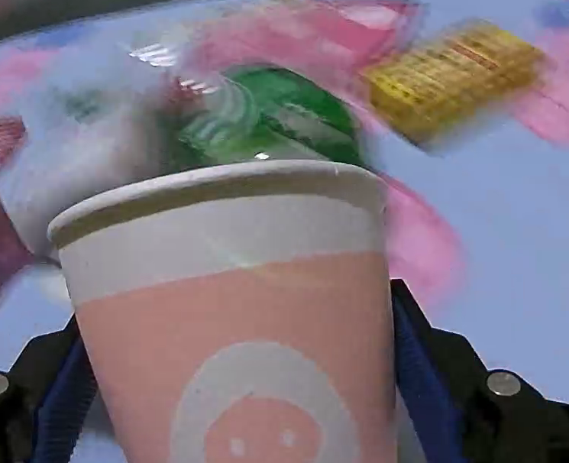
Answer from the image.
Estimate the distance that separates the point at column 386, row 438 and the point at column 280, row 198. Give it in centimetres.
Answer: Just about 6 cm.
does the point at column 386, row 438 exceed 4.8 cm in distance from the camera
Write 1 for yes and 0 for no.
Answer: 1
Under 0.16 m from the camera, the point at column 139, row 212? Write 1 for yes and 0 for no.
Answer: 1
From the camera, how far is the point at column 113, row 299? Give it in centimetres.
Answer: It's 8 cm away.
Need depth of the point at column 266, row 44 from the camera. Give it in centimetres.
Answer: Maybe 38 cm.
